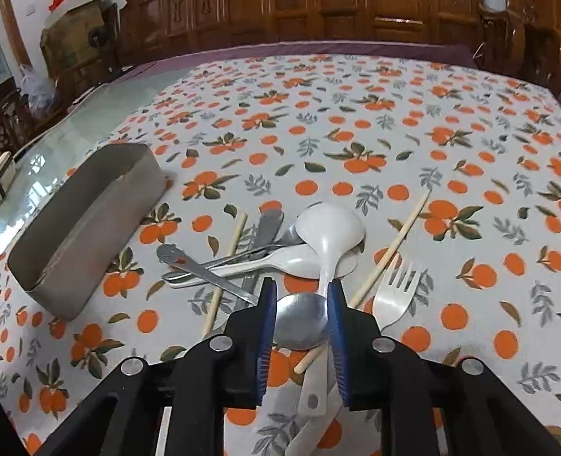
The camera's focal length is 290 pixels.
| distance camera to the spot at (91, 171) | 0.329 meters |
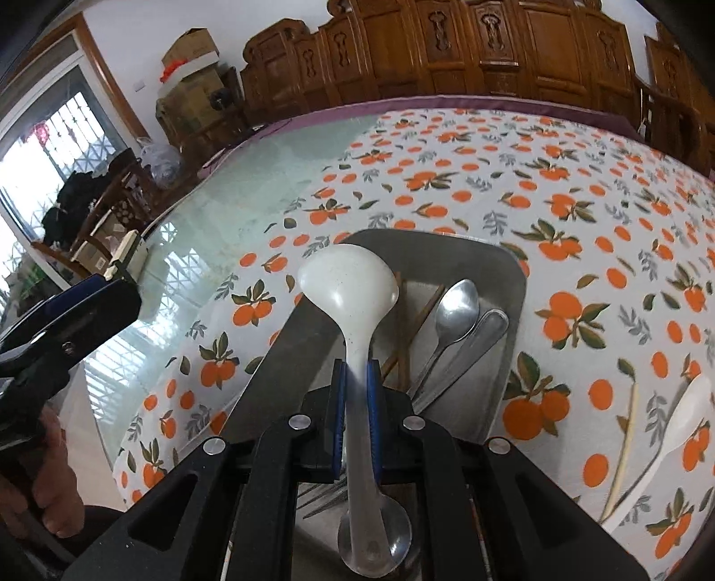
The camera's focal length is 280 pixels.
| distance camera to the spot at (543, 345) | 0.150 meters |
